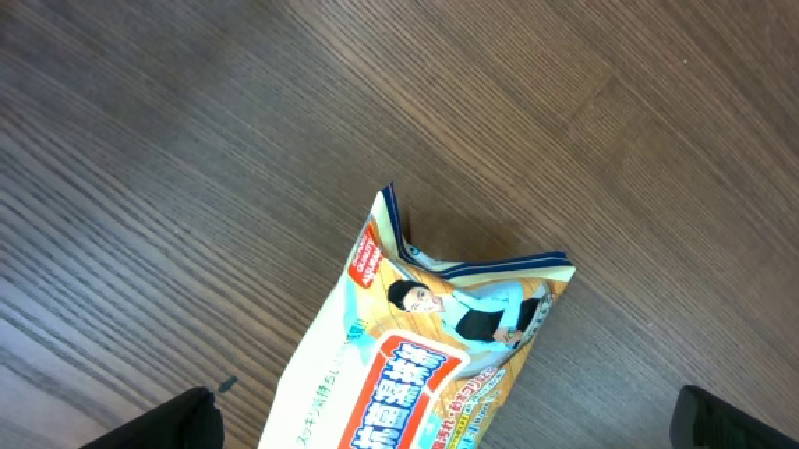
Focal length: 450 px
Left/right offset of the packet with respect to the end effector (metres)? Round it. left by 0.02 m
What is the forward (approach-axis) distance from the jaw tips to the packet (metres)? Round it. 0.13 m
